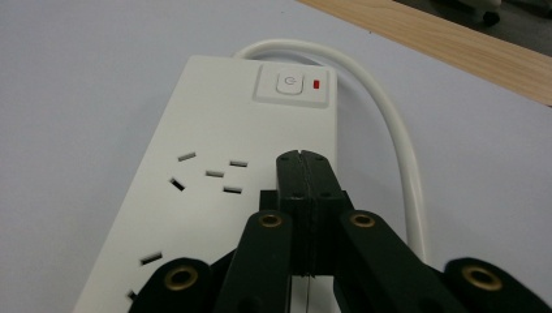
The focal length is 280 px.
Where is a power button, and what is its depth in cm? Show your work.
Position in the image: (290, 76)
Edges: (277, 82), (302, 82)
Size in the image = 302 - 277 = 25 px
Real size ≈ 1.3 cm
Depth = focal length · real size / size in the image = 280 · 1.3 / 25 = 14.6 cm
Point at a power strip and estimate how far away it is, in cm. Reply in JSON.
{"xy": [250, 111], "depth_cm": 14.0}
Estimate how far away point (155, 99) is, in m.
0.18
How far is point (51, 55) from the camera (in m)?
0.20
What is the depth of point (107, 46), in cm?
20.9
